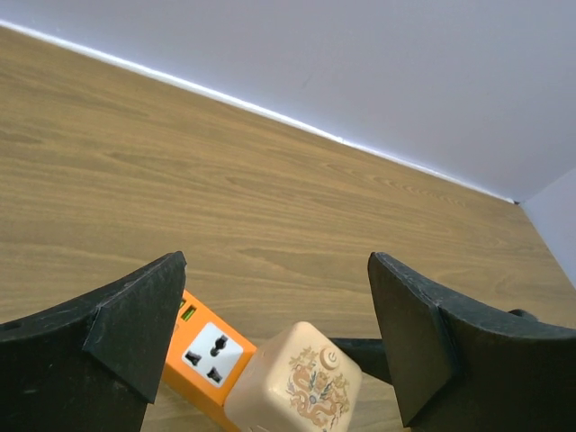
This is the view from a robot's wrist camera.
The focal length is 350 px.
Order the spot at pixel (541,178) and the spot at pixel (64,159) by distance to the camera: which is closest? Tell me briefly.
The spot at pixel (64,159).

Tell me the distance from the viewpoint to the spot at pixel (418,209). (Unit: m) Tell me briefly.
Roughly 0.574 m.

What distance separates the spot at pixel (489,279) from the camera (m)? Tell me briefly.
About 0.559 m from the camera.

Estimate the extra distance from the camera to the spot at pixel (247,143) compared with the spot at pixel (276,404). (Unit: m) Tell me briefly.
by 0.268 m

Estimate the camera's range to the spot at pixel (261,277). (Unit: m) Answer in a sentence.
The spot at pixel (261,277) sits about 0.342 m away.

